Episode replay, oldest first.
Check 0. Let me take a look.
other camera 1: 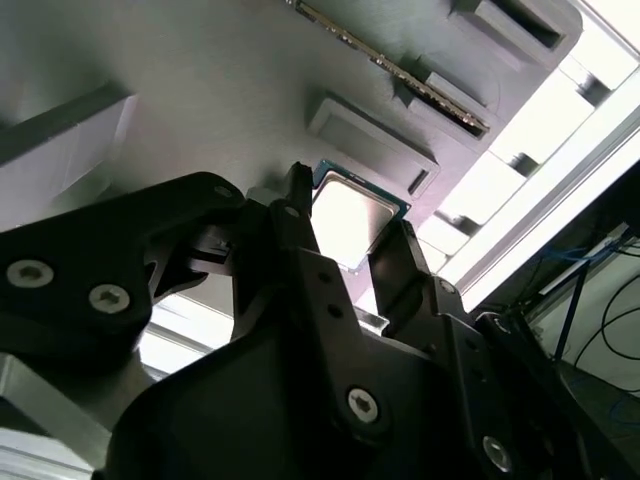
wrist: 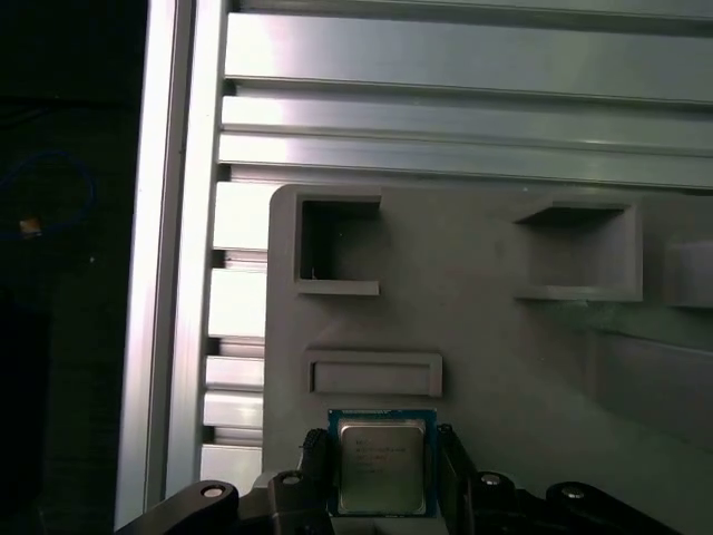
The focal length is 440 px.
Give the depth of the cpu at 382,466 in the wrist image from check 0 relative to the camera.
14.3 cm
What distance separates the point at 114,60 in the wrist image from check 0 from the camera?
106.1 cm
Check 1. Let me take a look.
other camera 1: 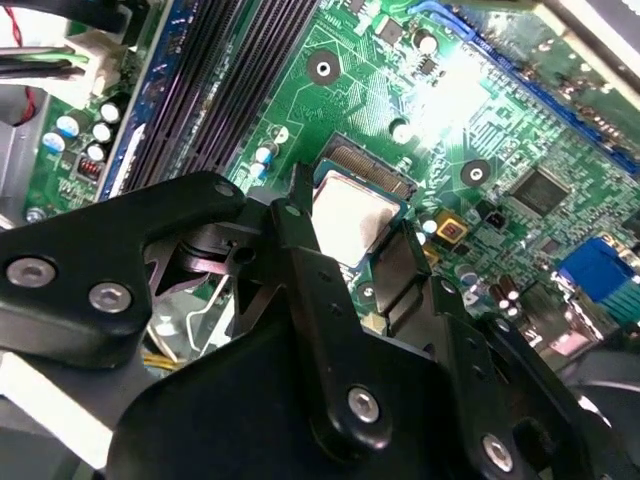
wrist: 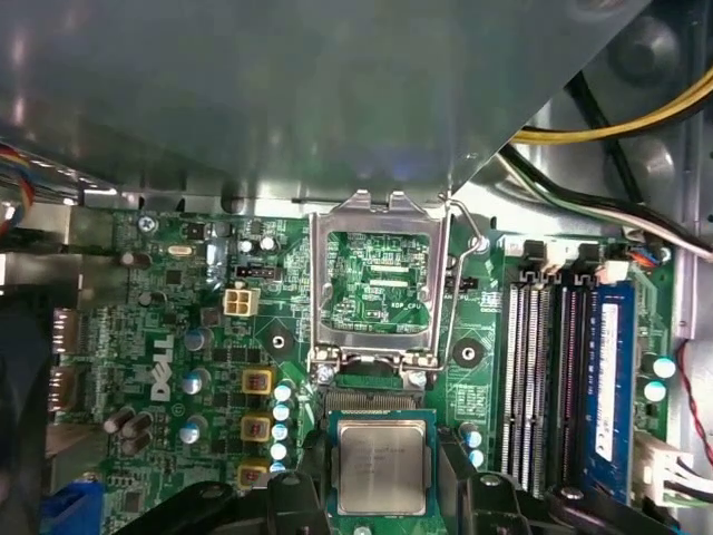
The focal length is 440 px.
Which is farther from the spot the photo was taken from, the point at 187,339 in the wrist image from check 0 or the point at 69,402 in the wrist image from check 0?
The point at 69,402 in the wrist image from check 0
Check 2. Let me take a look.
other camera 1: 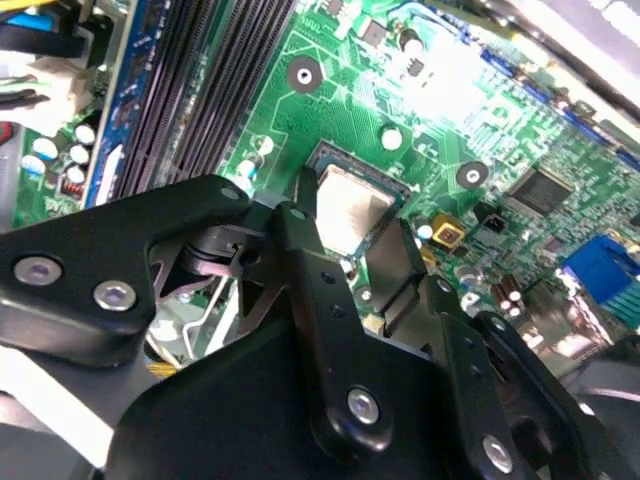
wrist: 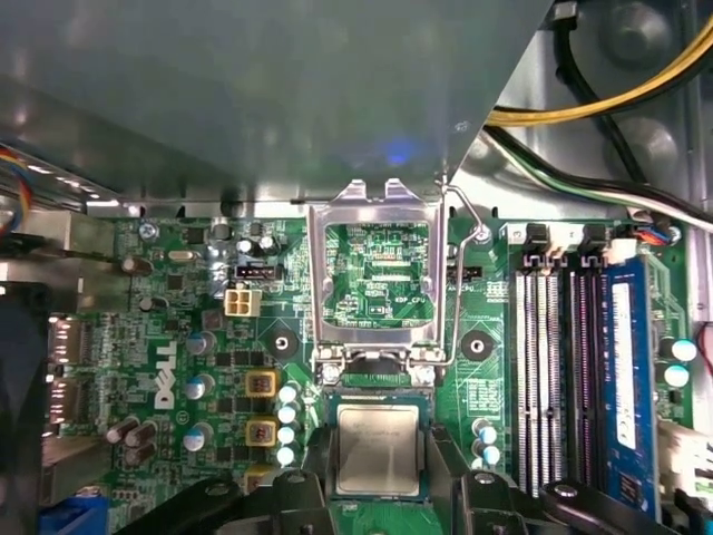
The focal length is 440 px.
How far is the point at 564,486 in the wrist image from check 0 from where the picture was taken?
10.6 cm
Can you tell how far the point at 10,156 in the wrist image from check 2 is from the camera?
12.2 cm
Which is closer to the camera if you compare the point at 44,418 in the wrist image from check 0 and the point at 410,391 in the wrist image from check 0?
The point at 410,391 in the wrist image from check 0
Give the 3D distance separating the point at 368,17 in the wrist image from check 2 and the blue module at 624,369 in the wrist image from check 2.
13.7 cm
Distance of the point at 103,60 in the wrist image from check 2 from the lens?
8.2 cm
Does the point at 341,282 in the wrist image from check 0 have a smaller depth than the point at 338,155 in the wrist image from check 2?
No
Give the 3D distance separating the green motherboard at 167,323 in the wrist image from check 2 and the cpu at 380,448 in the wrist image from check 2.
9.6 cm
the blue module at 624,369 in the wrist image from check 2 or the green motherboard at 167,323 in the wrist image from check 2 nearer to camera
The blue module
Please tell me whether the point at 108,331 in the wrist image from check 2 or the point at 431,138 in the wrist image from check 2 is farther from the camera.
The point at 108,331 in the wrist image from check 2
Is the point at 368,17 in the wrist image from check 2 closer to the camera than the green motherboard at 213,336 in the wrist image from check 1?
Yes
